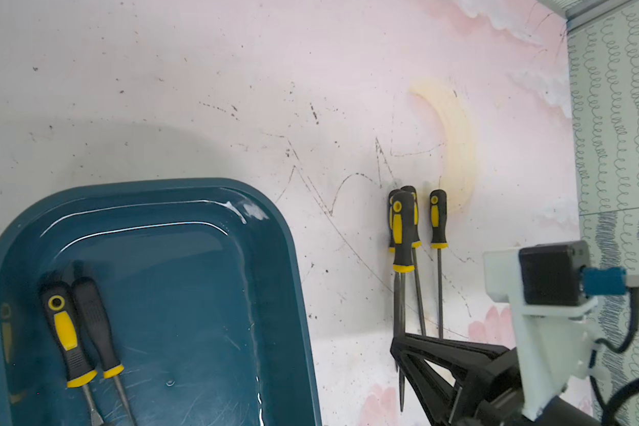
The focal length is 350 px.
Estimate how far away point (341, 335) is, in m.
0.33
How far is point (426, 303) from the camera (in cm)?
38.8
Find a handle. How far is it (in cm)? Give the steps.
Position in the image: (57, 300)
Edge pixels: (51, 282), (83, 385)
Span in pixels = √((83 - 51)² + (385 - 282)²) = 108 px
Actual span ≈ 6.2 cm
Distance = focal length · actual span / span in pixels = 350 · 6.2 / 108 = 20.1 cm
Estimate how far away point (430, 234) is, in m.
0.40
